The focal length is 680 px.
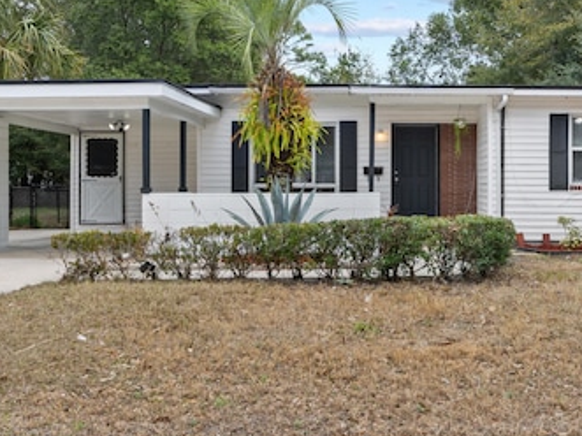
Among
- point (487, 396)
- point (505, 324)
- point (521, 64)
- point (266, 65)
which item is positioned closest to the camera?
point (487, 396)

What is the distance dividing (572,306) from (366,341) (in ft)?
6.94

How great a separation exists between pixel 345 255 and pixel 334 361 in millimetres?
2615

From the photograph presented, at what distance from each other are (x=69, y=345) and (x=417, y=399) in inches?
102

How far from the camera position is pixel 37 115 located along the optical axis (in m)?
12.4

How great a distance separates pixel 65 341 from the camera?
525cm

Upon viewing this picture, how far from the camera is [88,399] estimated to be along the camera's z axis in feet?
14.0

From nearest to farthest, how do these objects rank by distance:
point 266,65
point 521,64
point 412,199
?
point 266,65 < point 412,199 < point 521,64

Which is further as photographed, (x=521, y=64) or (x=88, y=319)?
(x=521, y=64)

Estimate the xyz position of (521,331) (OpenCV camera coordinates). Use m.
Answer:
(1.79, 0.89, 5.11)

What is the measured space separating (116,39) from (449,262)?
15455mm

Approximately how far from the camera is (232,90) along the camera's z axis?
11.9 metres

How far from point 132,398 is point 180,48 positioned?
17493mm

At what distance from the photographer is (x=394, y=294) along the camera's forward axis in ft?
21.3

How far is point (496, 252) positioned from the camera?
23.3 feet

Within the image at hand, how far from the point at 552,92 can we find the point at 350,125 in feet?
11.9

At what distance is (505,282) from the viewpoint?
7107 mm

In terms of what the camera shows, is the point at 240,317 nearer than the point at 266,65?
Yes

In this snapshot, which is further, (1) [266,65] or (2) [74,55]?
(2) [74,55]

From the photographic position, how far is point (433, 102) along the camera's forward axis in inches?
447

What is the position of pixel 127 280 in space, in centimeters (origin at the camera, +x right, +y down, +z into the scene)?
(-171, 66, 760)

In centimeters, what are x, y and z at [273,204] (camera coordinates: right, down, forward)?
(-21, -18, 891)

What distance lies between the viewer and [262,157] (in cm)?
952
